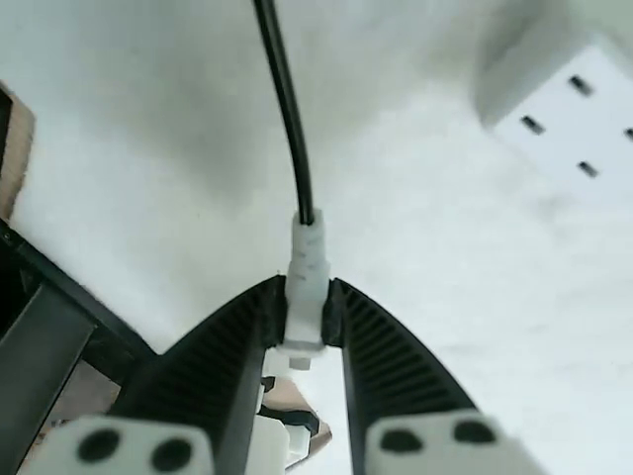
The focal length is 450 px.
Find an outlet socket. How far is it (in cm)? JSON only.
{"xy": [566, 91], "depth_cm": 10.3}
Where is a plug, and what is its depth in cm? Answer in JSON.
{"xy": [308, 255], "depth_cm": 12.3}
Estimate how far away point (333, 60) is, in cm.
12.8
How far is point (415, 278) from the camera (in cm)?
18.1
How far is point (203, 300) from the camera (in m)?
0.204
